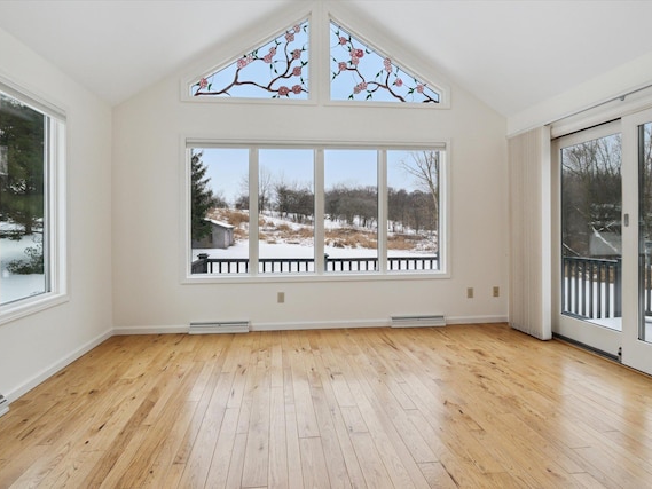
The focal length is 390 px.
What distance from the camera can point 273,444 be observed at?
2017 mm

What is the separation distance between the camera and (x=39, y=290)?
3029 millimetres

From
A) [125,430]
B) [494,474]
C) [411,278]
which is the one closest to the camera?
[494,474]

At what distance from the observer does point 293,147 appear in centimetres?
445

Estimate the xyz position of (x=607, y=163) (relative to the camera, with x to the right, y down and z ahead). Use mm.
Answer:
(2486, -719, 3516)

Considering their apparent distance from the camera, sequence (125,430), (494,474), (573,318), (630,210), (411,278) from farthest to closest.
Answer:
1. (411,278)
2. (573,318)
3. (630,210)
4. (125,430)
5. (494,474)

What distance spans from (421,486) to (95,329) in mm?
3393

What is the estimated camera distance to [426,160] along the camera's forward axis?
4.71 m

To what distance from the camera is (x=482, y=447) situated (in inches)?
79.3

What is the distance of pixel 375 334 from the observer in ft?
13.8

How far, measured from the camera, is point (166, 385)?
2795 millimetres

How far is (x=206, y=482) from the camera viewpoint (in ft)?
5.59

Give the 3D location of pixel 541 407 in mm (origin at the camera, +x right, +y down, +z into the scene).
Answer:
(1350, 1022, 2486)

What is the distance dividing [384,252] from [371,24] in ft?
8.54

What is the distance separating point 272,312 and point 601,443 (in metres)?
3.09

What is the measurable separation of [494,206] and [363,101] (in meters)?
2.00

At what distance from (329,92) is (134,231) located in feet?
8.78

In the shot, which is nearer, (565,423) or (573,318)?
(565,423)

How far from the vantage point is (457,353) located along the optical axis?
3.59m

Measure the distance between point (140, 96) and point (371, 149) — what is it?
8.64 ft

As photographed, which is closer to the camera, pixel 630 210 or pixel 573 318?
pixel 630 210

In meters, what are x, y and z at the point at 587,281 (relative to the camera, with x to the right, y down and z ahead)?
(2.47, 0.35, 3.76)

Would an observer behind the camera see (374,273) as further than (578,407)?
Yes
